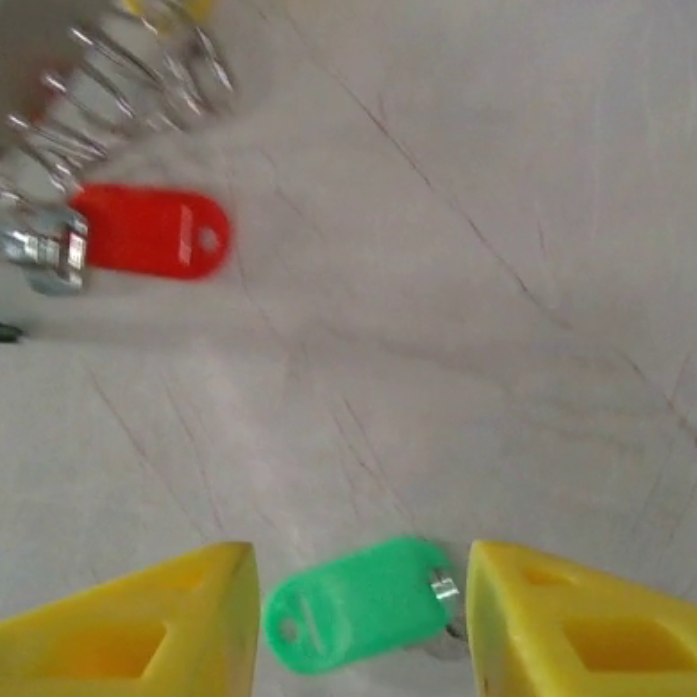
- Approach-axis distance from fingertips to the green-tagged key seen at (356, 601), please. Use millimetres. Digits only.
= 45
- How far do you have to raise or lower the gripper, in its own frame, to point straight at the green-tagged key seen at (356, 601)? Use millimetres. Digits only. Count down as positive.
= 55
